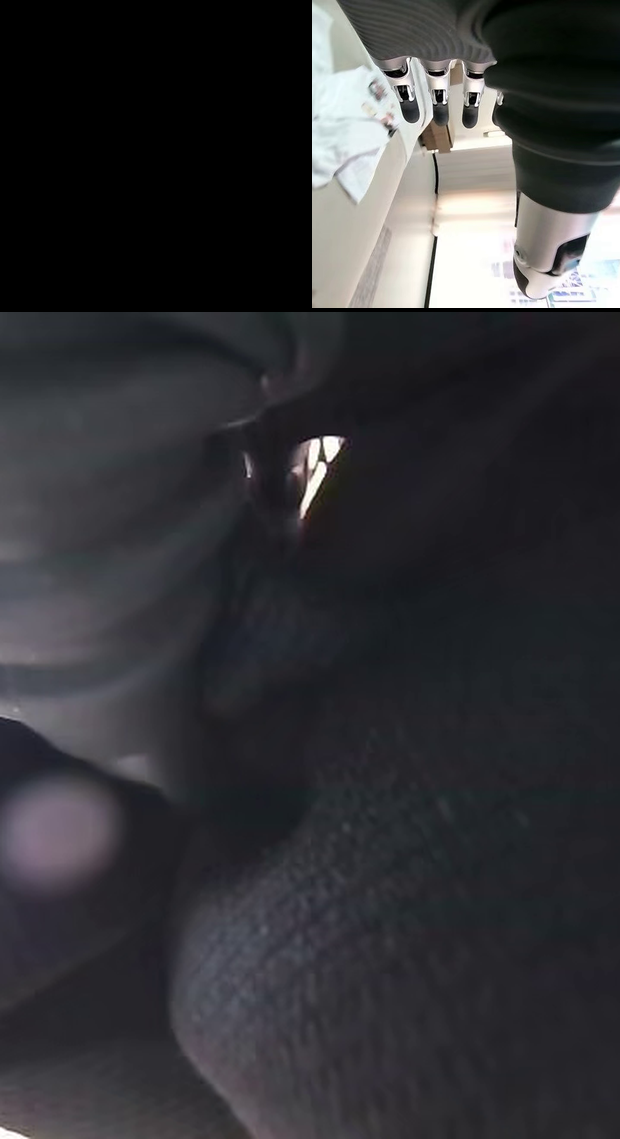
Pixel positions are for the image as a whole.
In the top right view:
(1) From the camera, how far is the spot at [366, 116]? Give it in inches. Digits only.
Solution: 15.6
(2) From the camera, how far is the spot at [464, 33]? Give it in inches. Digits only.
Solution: 2.5
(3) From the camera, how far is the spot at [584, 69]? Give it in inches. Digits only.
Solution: 1.7
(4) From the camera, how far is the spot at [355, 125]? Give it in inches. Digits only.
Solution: 14.3
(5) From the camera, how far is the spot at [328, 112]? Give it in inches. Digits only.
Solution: 13.1
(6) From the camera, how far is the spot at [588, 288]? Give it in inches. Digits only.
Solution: 70.9
